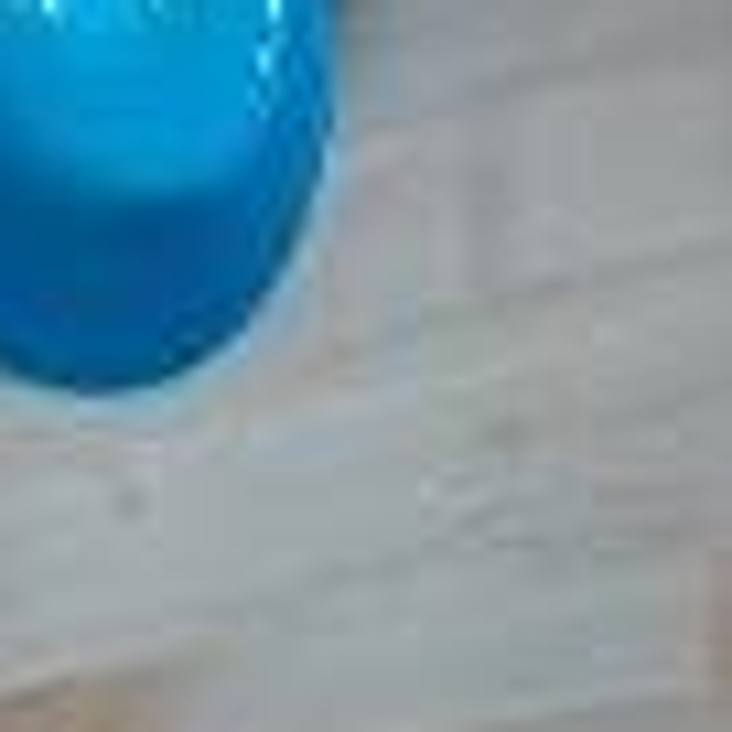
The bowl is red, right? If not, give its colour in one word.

Blue

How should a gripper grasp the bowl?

Pinch it by the rim

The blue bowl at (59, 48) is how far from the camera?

The distance from the camera to the blue bowl at (59, 48) comes out to 0.336 meters.

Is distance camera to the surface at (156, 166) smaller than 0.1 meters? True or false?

False

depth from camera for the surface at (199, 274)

The surface at (199, 274) sits 0.329 meters from the camera.

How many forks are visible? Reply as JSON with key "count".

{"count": 0}

